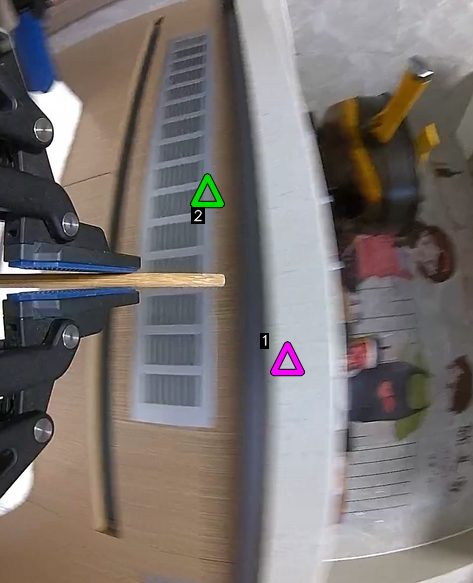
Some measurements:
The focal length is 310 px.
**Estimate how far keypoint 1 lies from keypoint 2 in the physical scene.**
roughly 185 mm

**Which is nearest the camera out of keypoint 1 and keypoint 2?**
Keypoint 1 is closest.

